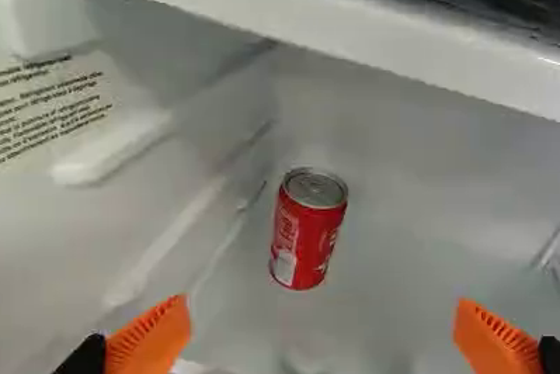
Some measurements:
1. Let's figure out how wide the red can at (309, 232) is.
About 5.4 cm.
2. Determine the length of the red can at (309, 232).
About 11.1 cm.
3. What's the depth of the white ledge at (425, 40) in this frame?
About 8.9 cm.
